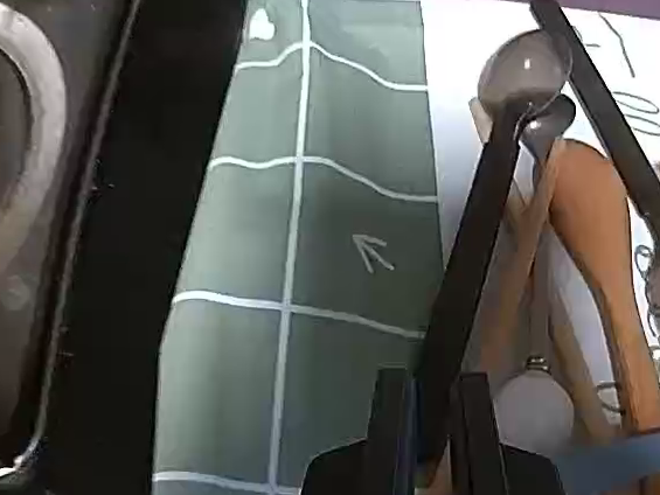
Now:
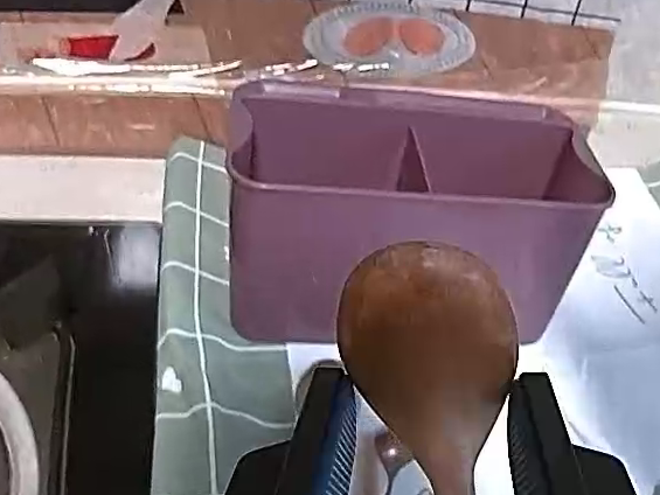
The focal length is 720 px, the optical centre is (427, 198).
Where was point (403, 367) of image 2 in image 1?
moved
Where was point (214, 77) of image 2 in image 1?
out of view
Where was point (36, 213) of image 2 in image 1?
out of view
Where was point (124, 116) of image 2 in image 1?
out of view
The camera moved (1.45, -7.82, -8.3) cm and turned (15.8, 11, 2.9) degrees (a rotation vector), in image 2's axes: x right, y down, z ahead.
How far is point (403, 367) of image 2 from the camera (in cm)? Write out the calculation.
Match in image 1: it moved, so can't triangulate
Depth by eye ≈ 11.9 cm
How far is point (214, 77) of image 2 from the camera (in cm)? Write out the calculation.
Match in image 1: out of view, so can't triangulate
Depth by eye ≈ 45.6 cm
